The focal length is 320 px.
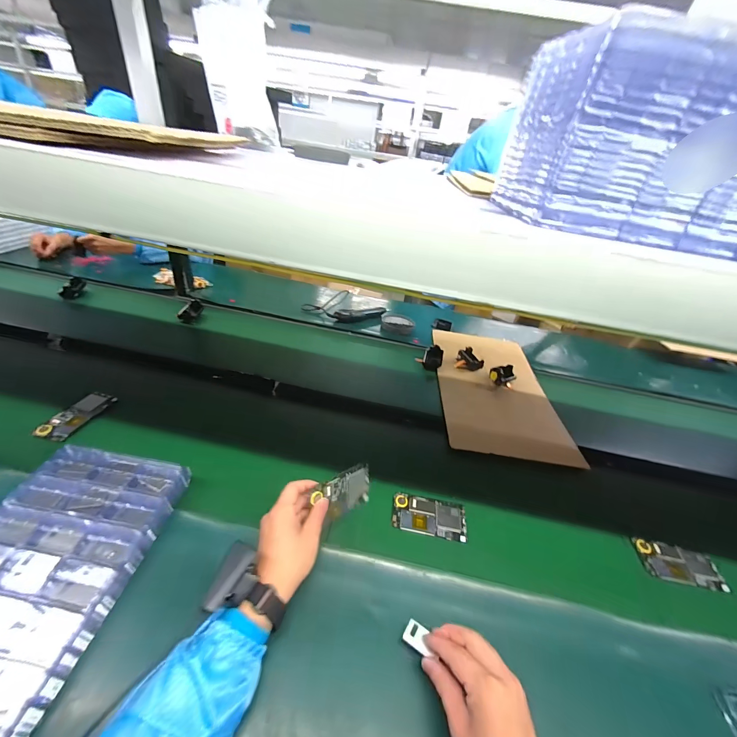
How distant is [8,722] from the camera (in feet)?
0.980

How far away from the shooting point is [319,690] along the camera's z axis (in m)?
0.359

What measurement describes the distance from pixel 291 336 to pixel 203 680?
785mm

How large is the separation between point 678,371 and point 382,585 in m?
1.274

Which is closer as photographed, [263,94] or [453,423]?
[263,94]

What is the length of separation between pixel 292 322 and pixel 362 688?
856 mm

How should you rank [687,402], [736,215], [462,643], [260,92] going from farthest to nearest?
[687,402] > [260,92] > [462,643] > [736,215]

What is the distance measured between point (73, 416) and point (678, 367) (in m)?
1.702

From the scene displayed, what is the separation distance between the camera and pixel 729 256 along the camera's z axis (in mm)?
235

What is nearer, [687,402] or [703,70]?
[703,70]

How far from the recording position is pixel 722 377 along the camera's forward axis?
1.019 m

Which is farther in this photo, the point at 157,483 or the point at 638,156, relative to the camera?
the point at 157,483

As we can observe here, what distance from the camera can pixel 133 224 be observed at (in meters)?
0.862

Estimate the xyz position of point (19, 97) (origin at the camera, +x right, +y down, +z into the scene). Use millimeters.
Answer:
(-1405, -1090, 1284)

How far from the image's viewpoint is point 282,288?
4.869 ft

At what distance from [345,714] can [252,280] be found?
141.2cm

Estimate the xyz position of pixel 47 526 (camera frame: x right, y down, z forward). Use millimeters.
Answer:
(-431, 212, 427)

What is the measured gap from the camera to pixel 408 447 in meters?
0.686

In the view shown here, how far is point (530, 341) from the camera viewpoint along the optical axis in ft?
4.216

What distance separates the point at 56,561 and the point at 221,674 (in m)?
0.275

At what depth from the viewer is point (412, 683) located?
370 millimetres

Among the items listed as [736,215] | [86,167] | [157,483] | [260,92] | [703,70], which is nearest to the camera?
[703,70]

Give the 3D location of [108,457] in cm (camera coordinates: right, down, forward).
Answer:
(-41.9, 14.4, 51.4)
